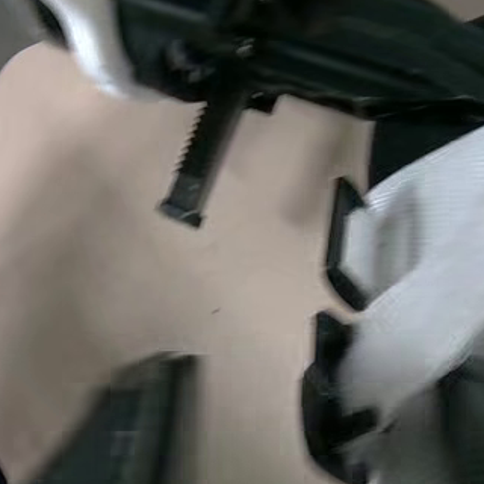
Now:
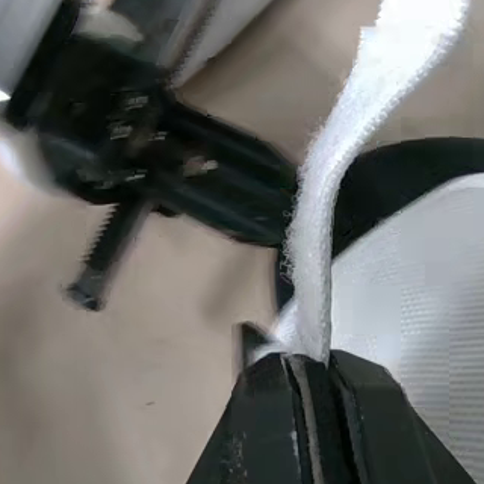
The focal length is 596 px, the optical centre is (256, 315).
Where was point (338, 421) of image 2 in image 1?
on the gripper
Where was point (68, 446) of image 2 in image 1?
hidden
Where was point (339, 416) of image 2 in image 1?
on the gripper
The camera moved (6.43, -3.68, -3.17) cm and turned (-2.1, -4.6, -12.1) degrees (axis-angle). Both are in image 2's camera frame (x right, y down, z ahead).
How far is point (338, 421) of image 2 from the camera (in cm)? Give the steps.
Match in image 1: it moves with the camera, so can't triangulate
Depth by eye: about 7.3 cm
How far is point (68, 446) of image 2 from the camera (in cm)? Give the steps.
Match in image 1: hidden, so can't triangulate
Depth by eye: about 25.9 cm
